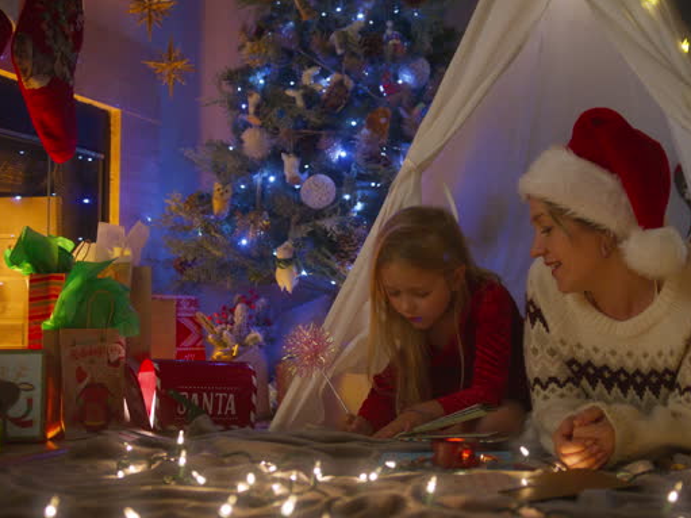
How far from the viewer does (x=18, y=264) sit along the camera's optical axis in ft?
8.80

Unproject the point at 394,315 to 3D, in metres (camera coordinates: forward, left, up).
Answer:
(2.41, -0.13, -0.15)

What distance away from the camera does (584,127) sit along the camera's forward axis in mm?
2064

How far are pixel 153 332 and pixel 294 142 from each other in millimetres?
944

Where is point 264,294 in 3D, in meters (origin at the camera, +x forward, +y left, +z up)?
(4.49, 0.40, -0.17)

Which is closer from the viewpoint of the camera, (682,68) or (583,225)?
(583,225)

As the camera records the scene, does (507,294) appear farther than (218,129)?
No

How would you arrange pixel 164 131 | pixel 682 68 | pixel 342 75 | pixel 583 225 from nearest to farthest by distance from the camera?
pixel 583 225 → pixel 682 68 → pixel 342 75 → pixel 164 131

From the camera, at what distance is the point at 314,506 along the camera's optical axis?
1.50 meters

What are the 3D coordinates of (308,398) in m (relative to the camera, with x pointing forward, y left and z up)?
(2.62, 0.11, -0.40)

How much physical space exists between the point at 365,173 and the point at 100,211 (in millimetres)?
1201

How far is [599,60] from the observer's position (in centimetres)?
292

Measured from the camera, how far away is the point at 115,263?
283 centimetres

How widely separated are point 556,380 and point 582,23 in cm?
136

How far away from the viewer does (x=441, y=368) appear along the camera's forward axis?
244 centimetres

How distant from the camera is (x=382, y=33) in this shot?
3.50m

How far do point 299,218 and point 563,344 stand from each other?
1.69m

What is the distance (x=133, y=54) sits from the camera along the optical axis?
13.4ft

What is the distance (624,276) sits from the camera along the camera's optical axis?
2023 millimetres

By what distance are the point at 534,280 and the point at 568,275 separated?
0.57 feet

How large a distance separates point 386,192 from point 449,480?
1.96 metres

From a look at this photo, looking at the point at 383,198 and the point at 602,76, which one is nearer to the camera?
the point at 602,76

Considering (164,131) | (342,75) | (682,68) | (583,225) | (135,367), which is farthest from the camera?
(164,131)
